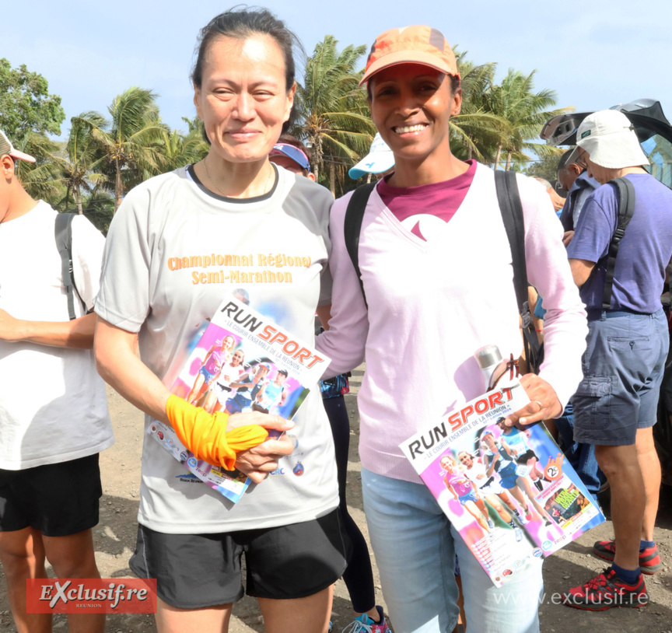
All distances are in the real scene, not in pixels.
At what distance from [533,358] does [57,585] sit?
3.01 meters

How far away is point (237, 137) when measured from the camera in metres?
1.67

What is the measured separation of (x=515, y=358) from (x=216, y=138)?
1007 millimetres

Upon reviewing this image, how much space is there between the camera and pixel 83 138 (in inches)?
1374

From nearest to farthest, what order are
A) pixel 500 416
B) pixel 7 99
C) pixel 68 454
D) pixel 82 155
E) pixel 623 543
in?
pixel 500 416
pixel 68 454
pixel 623 543
pixel 7 99
pixel 82 155

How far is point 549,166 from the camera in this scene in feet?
167

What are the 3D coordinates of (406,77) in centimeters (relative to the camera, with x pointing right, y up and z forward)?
(19, 65, 166)

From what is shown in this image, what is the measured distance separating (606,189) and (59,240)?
7.85 feet

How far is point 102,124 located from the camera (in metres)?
34.5

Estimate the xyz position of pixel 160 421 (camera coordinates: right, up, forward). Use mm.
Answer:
(-485, -291, 1698)

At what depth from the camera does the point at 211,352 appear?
162 centimetres

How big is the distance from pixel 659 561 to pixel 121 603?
273cm

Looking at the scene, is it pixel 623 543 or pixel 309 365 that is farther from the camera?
pixel 623 543

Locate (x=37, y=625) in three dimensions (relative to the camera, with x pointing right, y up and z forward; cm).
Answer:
(-121, -125, 249)

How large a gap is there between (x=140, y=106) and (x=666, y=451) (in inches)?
1405

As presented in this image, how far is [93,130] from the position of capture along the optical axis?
1329 inches

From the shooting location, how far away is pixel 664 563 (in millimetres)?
3285

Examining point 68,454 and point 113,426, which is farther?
point 113,426

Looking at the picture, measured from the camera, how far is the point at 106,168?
118 ft

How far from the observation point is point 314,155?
2931cm

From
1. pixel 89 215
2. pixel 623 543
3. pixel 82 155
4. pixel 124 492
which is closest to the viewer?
pixel 623 543

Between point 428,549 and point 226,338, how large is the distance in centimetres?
81
